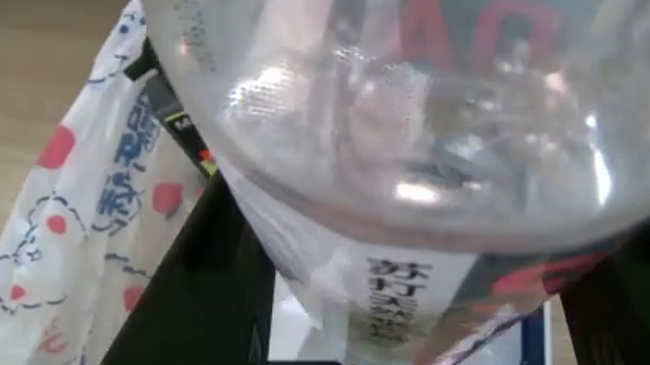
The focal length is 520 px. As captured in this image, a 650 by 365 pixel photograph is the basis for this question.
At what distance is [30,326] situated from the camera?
0.264 metres

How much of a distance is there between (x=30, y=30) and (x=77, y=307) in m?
0.396

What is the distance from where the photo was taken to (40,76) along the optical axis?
51.3 centimetres

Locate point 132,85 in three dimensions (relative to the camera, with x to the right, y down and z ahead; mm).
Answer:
(-119, -61, 324)

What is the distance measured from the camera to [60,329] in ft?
0.910

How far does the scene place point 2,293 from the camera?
0.917 feet

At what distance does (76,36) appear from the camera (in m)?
0.535

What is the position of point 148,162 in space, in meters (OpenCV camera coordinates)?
(-0.125, -0.015, 0.375)

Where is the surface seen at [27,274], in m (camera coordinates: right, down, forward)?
(-0.153, 0.047, 0.278)

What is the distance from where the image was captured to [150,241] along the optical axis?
0.379 meters

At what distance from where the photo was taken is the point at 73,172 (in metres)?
0.303

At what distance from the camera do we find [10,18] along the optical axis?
0.577 meters

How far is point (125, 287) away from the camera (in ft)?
1.163
